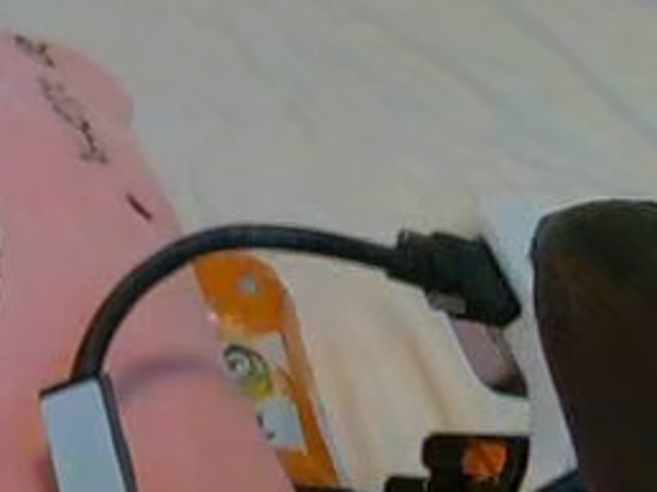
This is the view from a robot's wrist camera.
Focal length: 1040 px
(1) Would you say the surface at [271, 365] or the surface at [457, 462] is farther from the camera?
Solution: the surface at [271, 365]
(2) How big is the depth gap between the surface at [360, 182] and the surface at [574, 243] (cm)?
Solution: 37.9 cm
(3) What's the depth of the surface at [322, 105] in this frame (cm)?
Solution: 53.1 cm
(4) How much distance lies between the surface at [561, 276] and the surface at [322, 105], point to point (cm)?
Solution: 43.4 cm
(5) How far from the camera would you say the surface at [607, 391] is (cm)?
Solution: 9.5 cm
